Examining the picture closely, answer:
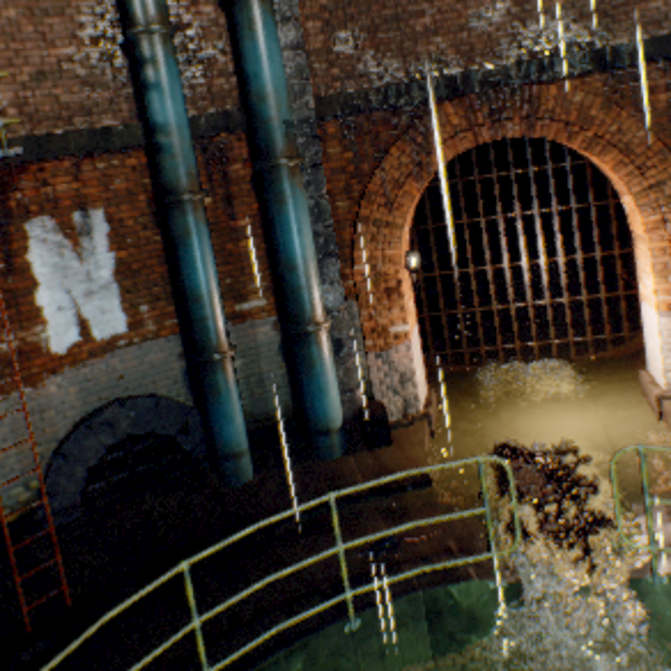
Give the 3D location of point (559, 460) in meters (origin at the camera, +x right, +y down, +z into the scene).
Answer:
(2.91, 1.56, 9.87)

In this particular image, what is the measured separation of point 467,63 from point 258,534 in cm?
644

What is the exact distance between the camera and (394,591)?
7.41 metres

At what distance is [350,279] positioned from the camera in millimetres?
10089

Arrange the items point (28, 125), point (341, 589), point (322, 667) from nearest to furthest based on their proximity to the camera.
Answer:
point (322, 667) → point (341, 589) → point (28, 125)

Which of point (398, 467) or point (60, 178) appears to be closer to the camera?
point (60, 178)

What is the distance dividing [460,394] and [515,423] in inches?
53.2

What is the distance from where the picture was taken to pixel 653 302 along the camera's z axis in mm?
9709

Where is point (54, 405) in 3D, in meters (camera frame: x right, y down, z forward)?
(-3.32, 0.78, 8.82)

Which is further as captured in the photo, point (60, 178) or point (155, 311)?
point (155, 311)

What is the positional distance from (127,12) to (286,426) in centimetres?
573

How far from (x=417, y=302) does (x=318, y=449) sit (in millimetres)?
7637

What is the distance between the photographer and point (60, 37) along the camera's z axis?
27.1 feet

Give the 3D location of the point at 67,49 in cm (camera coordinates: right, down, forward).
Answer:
(-317, -340, 832)

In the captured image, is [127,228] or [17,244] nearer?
[17,244]

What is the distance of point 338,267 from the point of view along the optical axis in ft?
32.3

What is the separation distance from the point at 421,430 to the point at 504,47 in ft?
17.1

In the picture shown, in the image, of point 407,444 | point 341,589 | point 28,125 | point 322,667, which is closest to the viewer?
point 322,667

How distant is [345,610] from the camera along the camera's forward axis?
726 centimetres

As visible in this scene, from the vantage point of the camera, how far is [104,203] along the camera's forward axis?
8820 mm

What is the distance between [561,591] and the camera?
7.77 meters

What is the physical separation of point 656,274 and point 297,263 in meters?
4.65

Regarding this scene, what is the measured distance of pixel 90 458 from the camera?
8.97 meters
